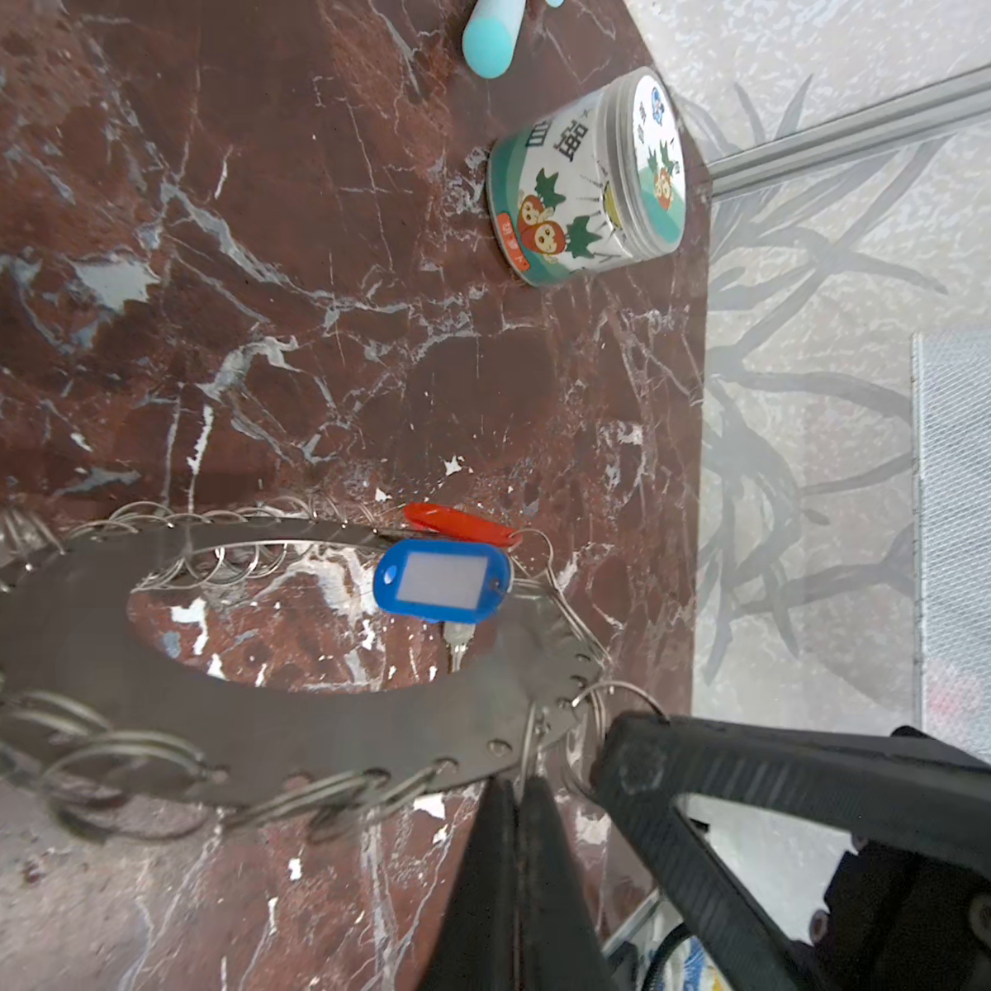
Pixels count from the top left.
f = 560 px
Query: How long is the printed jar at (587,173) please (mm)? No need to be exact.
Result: 112 millimeters
